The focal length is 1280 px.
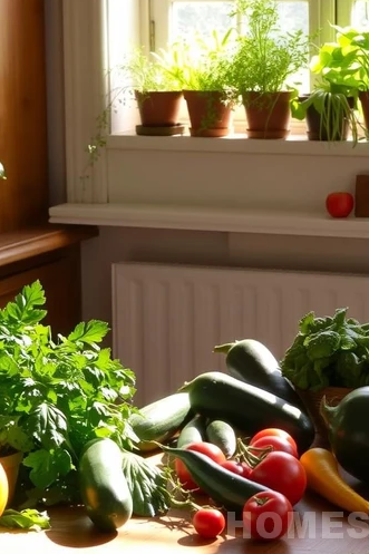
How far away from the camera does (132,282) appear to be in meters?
4.06

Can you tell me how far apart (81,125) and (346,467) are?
2.44 meters

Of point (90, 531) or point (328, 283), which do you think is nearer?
point (90, 531)

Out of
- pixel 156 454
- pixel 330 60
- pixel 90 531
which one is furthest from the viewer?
pixel 330 60

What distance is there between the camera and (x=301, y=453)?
2005 mm

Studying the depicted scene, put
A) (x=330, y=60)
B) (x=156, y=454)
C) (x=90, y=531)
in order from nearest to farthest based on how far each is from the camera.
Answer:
(x=90, y=531) < (x=156, y=454) < (x=330, y=60)

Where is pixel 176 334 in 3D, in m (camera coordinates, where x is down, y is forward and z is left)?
(0.18, 4.03, 0.02)

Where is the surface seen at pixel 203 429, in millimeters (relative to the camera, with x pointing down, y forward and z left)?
(238, 2024, -30)

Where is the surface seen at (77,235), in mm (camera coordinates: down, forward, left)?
(-131, 4092, 339)

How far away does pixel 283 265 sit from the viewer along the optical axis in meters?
3.97

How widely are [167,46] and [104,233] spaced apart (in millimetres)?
652

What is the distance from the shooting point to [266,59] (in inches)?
152

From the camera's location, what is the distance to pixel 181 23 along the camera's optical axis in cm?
419

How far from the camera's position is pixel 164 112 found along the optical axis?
4.03m

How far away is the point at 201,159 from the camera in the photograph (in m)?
3.98

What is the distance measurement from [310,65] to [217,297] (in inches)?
30.9

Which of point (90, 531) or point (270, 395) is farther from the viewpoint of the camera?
point (270, 395)

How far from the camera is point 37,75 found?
13.4 ft

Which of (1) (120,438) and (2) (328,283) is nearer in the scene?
(1) (120,438)

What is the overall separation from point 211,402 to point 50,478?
1.20ft

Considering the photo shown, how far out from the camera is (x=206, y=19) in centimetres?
414

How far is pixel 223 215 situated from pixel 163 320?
41 centimetres

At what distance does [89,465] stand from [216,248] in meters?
2.35
